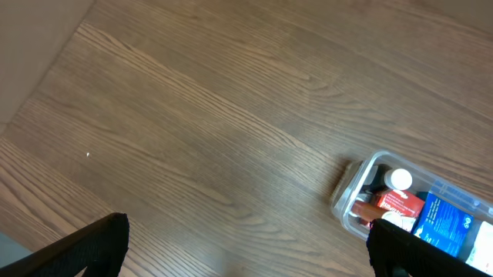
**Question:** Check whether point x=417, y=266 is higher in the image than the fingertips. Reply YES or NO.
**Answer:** NO.

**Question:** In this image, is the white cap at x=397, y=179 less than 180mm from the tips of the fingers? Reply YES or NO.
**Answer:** NO

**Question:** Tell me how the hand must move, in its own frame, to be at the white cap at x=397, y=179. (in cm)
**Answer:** The gripper should go 21cm right, 13cm down and 22cm forward.

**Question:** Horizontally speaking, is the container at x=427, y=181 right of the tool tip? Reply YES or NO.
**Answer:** YES

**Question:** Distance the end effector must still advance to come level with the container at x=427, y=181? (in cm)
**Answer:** The container at x=427, y=181 is 25cm ahead.

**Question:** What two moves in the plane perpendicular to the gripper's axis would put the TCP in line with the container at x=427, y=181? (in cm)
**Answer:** The sideways and vertical offset from the gripper's axis to the container at x=427, y=181 is 28cm right and 16cm down.

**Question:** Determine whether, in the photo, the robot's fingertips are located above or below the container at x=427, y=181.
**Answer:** In the photo, the robot's fingertips are below the container at x=427, y=181.

